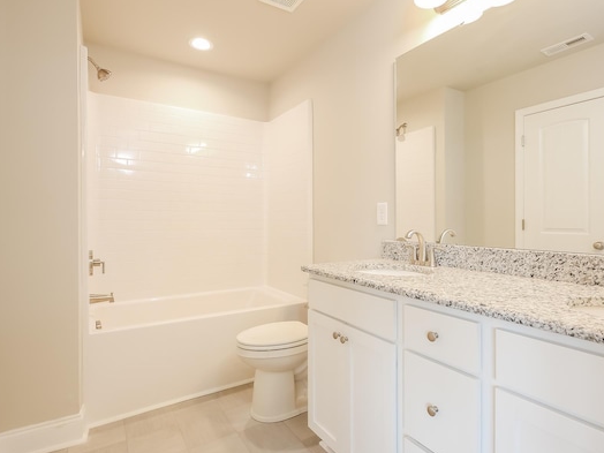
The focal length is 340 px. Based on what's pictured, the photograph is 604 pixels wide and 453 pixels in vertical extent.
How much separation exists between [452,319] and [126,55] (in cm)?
296

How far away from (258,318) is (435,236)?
1396 millimetres

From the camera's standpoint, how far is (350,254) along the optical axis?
223 centimetres

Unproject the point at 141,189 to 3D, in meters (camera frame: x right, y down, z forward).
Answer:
(-1.27, -0.29, 2.79)

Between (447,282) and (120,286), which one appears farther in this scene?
(120,286)

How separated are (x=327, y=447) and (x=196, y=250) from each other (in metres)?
1.94

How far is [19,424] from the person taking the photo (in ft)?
5.63

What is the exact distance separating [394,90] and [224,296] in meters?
2.18

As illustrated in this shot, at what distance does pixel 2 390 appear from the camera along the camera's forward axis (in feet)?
5.54

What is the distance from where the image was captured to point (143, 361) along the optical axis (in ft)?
6.93

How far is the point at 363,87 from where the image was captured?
2088 mm

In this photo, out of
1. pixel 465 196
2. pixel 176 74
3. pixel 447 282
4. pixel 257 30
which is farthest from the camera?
pixel 176 74

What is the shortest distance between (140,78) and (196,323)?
196cm

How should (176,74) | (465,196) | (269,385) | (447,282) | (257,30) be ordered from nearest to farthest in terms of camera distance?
(447,282) → (465,196) → (269,385) → (257,30) → (176,74)

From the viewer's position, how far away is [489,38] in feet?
4.75

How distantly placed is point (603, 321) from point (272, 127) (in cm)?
287

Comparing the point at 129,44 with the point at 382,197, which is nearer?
the point at 382,197

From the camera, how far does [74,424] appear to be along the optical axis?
1807mm

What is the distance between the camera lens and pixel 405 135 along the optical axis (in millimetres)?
1829

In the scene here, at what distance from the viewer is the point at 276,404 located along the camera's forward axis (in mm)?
1954

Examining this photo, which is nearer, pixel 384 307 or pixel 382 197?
pixel 384 307

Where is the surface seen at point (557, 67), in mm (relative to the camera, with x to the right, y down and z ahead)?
(940, -585, 1212)

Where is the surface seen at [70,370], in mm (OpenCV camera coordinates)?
(-1160, 727, 1802)
